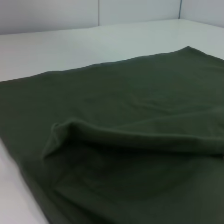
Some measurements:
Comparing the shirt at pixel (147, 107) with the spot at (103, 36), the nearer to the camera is the shirt at pixel (147, 107).
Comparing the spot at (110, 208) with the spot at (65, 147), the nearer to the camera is the spot at (110, 208).
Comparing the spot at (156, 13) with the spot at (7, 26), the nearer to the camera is the spot at (7, 26).
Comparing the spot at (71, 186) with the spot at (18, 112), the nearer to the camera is the spot at (71, 186).
